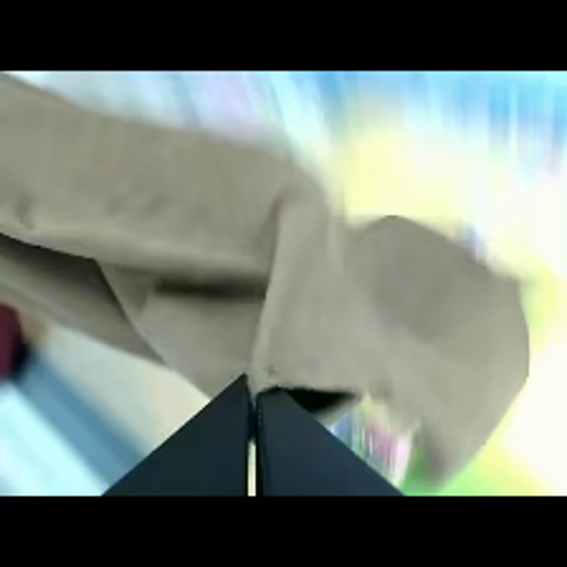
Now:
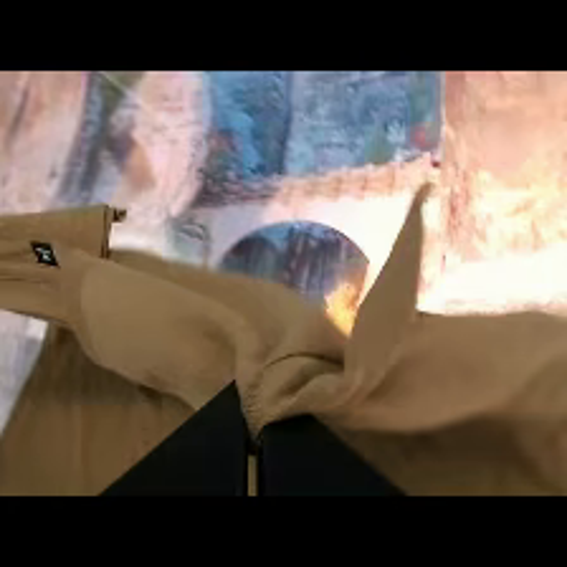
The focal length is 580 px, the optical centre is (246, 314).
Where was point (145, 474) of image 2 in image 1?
on the gripper
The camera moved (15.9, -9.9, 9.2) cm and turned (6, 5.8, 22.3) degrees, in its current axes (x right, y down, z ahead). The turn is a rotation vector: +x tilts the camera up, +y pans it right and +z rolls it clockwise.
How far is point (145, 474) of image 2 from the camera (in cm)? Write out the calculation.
Same point in image 1: it moves with the camera, so can't triangulate
Estimated depth ≈ 12.9 cm
